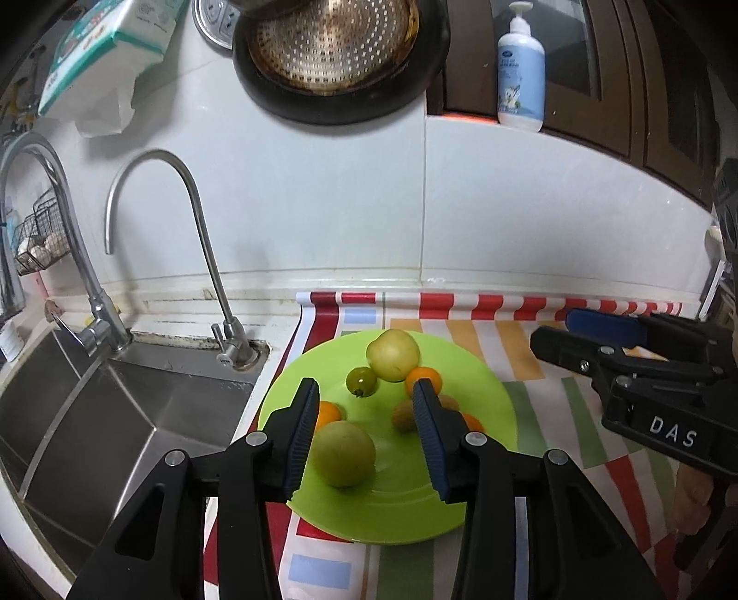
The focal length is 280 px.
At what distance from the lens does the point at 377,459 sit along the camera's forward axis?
205 mm

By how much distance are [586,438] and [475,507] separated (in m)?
0.247

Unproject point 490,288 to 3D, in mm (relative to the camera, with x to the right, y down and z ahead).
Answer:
(163, -33, 344)

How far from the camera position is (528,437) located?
0.209 metres

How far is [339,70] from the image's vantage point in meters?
0.187

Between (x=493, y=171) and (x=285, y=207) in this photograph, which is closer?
(x=493, y=171)

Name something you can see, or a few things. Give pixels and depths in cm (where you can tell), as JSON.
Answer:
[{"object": "kiwi", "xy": [404, 414], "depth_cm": 21.9}, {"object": "yellow apple", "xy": [392, 355], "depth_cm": 25.2}, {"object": "lime-green plate", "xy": [467, 374], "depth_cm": 26.2}, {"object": "green tomato", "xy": [361, 381], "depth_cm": 24.8}, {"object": "colander", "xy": [333, 46]}, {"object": "tissue pack", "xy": [106, 41]}]

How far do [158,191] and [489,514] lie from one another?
1.531 ft

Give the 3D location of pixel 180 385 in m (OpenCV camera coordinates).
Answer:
(-0.238, 0.092, 0.299)

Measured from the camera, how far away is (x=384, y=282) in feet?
1.178

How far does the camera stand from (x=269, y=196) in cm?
30.6

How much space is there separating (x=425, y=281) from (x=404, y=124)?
0.639ft

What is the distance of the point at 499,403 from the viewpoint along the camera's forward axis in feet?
0.742

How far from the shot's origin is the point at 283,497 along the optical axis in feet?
0.212

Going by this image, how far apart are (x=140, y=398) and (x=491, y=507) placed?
1.327 ft

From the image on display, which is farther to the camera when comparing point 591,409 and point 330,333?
point 330,333

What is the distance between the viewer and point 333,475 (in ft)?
0.551

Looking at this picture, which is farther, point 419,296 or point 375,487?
point 419,296
